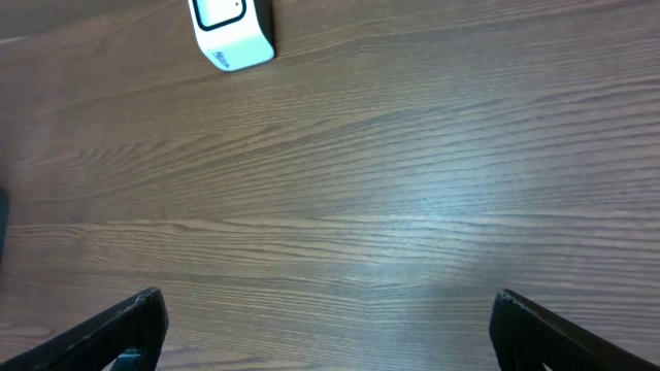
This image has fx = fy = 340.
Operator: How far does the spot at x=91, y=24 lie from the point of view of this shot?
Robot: The distance from the camera to the spot at x=91, y=24 is 61 centimetres.
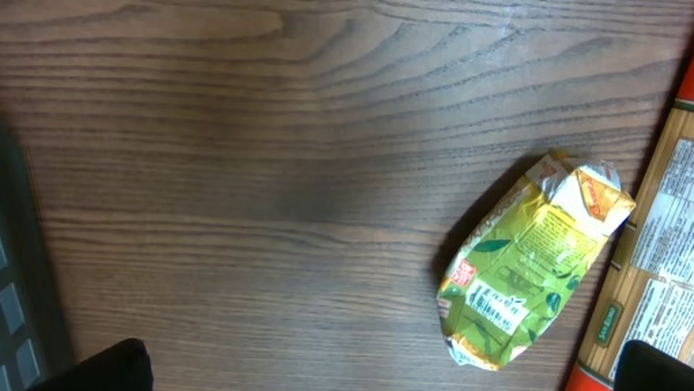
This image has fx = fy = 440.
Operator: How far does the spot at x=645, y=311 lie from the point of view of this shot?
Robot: The distance from the camera to the spot at x=645, y=311 is 26 centimetres.
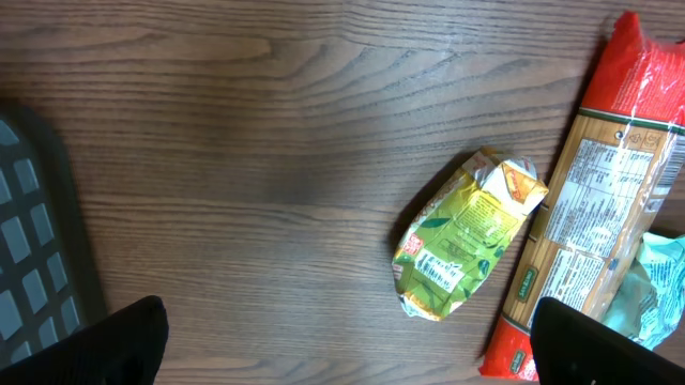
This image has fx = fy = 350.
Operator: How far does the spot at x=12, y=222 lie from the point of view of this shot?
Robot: The distance from the camera to the spot at x=12, y=222 is 21 centimetres.
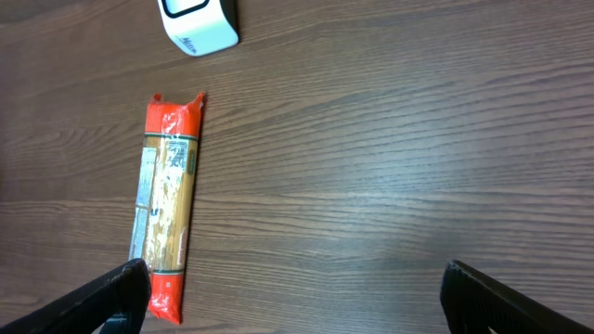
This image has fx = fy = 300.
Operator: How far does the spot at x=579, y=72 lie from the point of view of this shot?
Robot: The distance from the camera to the spot at x=579, y=72 is 29 centimetres.
